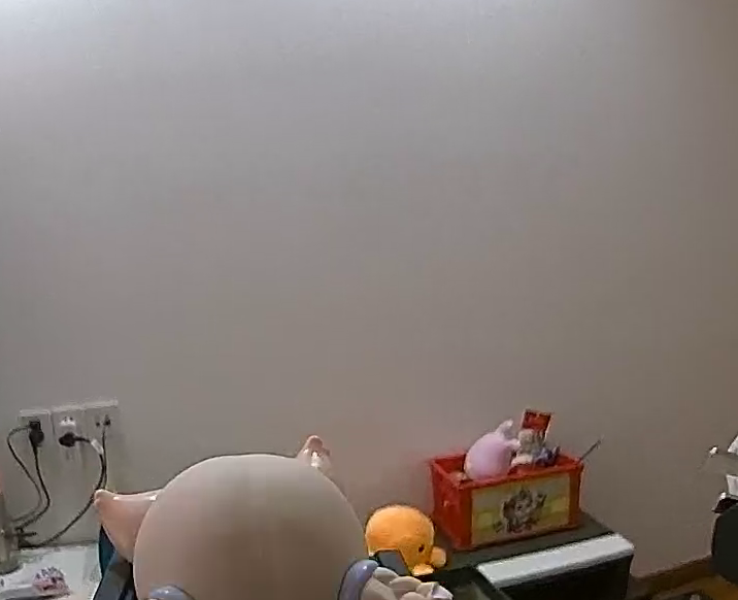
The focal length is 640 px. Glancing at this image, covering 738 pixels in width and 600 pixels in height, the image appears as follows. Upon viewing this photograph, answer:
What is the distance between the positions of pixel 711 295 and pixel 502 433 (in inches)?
35.19

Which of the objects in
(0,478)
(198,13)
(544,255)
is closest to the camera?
(0,478)

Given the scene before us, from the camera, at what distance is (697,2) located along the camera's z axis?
1.79 meters

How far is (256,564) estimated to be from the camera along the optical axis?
0.09 meters

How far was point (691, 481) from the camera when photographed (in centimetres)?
177.2

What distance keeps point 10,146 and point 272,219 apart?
0.66 m

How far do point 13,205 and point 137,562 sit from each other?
149.3 centimetres

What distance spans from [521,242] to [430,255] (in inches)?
10.01

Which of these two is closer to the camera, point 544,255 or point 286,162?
point 286,162

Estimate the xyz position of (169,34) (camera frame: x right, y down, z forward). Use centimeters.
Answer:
(-45.2, -66.5, 140.9)

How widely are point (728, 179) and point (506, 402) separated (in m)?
1.07

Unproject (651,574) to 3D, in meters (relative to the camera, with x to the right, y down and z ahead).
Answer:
(0.937, 0.811, 1.744)

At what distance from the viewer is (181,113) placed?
1416 mm

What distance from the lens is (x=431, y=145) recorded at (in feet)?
5.11

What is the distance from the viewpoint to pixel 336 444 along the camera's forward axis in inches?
59.12

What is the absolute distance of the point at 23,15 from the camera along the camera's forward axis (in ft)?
4.34

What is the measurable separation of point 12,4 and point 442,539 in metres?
1.71

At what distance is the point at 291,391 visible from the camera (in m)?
1.48

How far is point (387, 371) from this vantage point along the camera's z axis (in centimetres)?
153.1

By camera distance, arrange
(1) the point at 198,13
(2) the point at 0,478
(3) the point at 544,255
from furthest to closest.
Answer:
(3) the point at 544,255 > (1) the point at 198,13 > (2) the point at 0,478

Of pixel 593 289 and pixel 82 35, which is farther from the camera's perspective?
pixel 593 289

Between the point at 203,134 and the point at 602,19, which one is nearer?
the point at 203,134

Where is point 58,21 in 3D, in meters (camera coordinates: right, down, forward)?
(-0.725, -0.730, 1.345)
